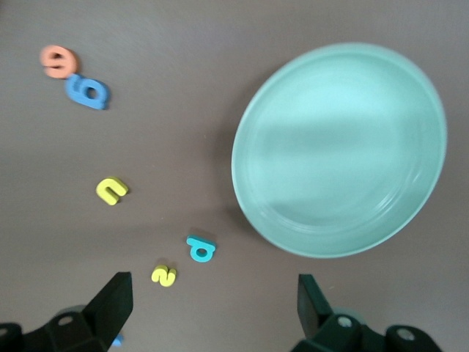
The TCP must translate sideways to align with the pale mint-green plate near (339, 148), by 113 mm right.
Seen from the camera, the pale mint-green plate near (339, 148) lies at a depth of 277 mm.
Seen from the hand camera, aiming at the pale mint-green plate near (339, 148) calls for a shift up.
